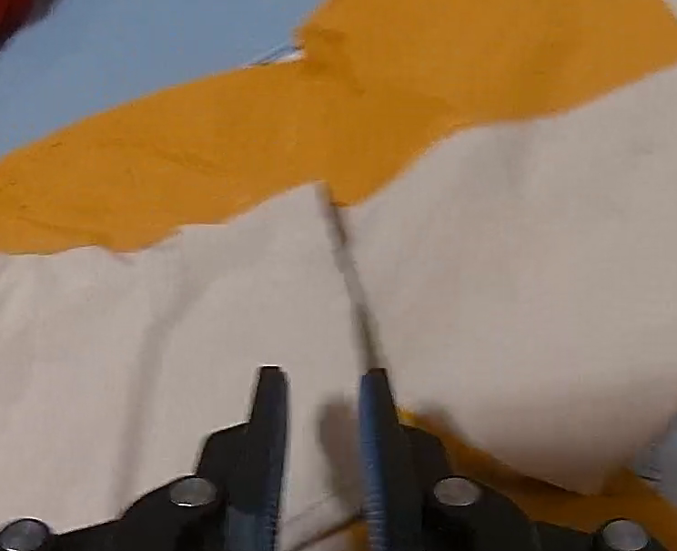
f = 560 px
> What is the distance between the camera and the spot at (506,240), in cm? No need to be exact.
~18 cm
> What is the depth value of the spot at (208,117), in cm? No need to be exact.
~27 cm
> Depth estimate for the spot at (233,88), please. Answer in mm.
~276 mm
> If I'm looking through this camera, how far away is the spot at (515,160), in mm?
~192 mm
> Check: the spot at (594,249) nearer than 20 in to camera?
Yes
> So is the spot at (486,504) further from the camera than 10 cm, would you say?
No
